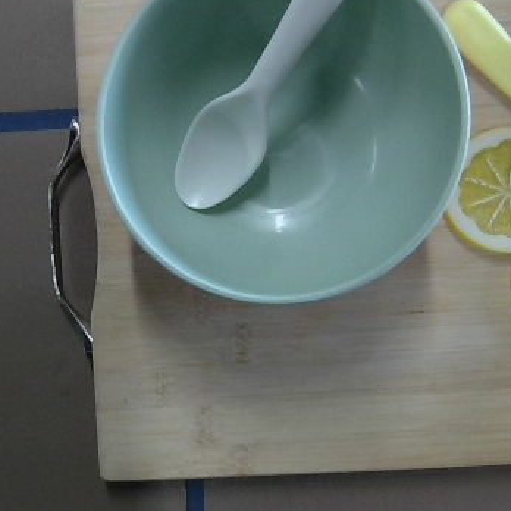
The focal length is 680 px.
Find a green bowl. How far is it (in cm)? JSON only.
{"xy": [351, 188], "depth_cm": 28.8}
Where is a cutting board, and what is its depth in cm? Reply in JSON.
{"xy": [406, 372], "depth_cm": 31.6}
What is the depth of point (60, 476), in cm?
34.1
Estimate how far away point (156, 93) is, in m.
0.28
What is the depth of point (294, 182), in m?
0.30
